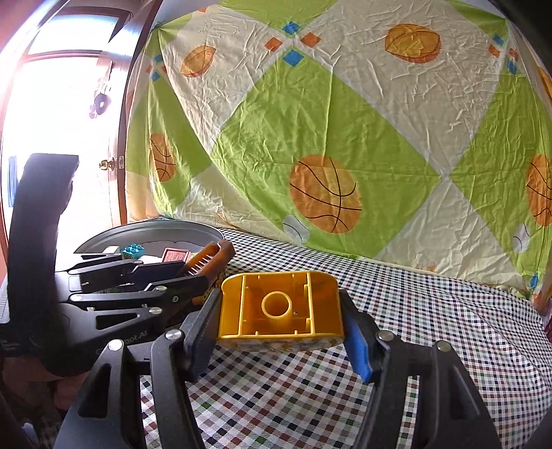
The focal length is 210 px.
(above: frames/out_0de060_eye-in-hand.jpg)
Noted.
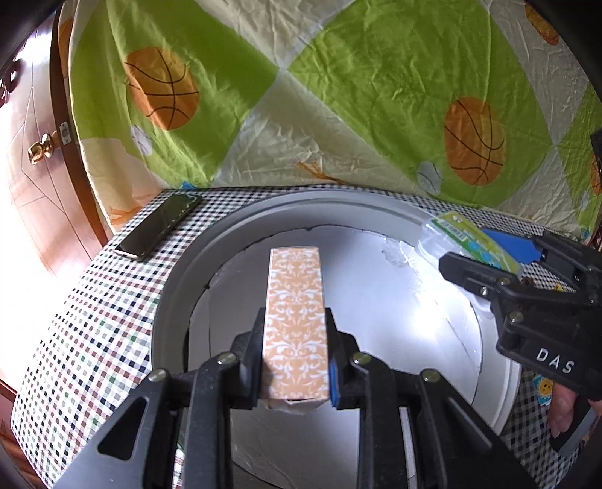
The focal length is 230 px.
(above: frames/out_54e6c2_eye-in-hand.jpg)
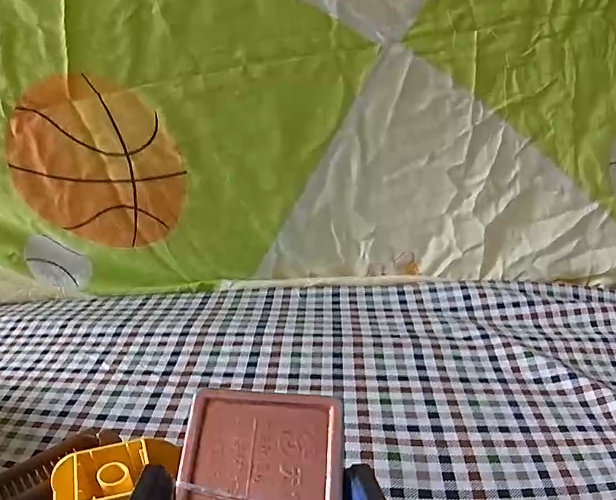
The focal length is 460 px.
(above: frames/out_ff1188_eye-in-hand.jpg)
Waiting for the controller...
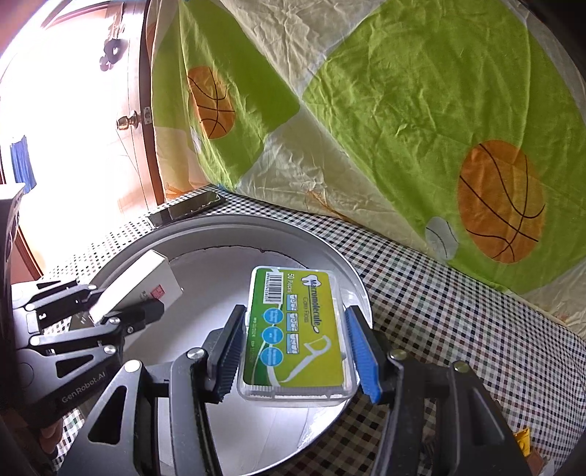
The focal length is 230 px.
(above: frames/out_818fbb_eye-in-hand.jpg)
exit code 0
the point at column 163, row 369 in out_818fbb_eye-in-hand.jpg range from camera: 2.6 inches
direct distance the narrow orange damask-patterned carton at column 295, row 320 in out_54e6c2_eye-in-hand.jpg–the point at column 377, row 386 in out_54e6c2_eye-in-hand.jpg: 1.7 inches
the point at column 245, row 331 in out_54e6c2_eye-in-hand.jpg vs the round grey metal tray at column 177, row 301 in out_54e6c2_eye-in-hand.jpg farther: the point at column 245, row 331 in out_54e6c2_eye-in-hand.jpg
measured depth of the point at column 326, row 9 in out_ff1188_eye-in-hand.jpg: 12.4 inches
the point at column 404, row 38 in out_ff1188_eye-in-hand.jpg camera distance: 12.8 inches
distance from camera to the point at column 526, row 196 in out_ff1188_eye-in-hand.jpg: 14.6 inches
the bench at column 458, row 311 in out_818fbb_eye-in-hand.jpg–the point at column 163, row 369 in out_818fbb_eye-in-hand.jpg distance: 12.0 inches
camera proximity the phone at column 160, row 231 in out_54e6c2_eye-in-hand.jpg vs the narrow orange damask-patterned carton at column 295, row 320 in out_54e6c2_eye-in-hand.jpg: the narrow orange damask-patterned carton
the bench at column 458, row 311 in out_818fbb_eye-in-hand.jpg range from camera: 8.9 inches
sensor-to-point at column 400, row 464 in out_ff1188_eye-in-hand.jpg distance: 7.9 inches
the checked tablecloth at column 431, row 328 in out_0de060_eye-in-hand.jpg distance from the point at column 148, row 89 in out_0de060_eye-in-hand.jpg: 39.5 inches
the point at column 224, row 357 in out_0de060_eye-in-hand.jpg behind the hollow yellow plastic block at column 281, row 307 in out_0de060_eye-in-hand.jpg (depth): 3.8 inches
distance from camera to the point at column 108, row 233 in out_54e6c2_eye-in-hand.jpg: 17.1 inches
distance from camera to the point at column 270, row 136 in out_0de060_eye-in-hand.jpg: 16.4 inches
